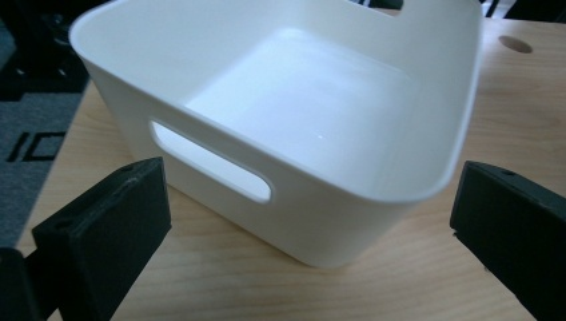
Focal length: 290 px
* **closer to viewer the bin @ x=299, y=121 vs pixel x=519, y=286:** pixel x=519, y=286
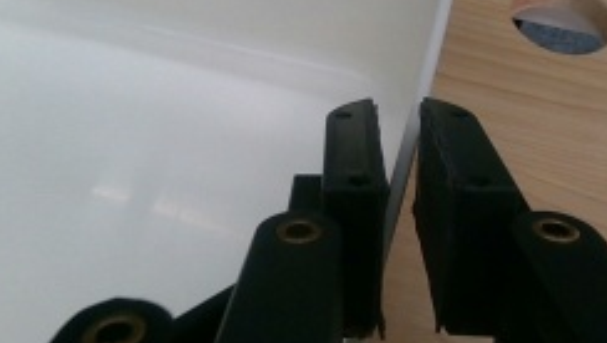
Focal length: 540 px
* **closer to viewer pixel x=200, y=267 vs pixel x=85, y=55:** pixel x=200, y=267
